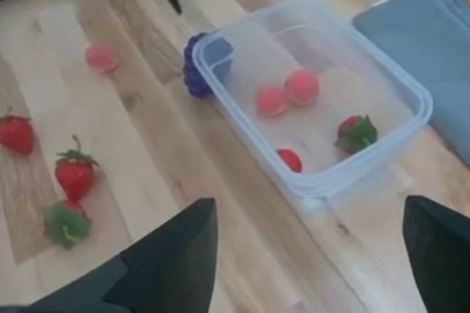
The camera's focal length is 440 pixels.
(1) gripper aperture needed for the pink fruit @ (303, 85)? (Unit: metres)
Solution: ~0.032 m.
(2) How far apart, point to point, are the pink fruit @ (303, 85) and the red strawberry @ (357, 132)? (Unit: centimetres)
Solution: ~7.8 cm.
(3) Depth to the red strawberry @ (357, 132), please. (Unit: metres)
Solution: ~0.360 m.
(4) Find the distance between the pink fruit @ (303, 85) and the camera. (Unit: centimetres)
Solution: ~41.0 cm.
